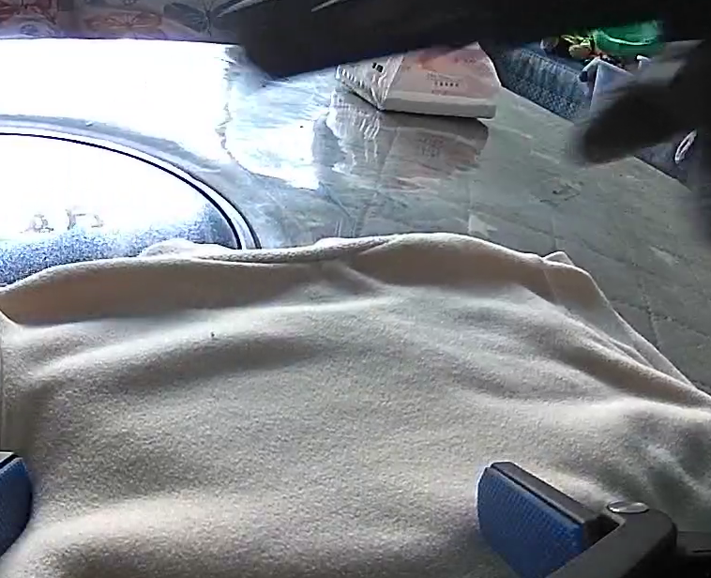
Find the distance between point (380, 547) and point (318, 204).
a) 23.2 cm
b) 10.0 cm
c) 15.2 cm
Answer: a
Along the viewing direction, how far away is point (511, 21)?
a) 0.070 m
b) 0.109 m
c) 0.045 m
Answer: b
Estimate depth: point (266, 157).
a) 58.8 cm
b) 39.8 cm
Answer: b
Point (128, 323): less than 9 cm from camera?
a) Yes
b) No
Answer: b
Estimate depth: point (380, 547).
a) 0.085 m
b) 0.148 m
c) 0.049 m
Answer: b
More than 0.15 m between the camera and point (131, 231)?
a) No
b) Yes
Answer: b
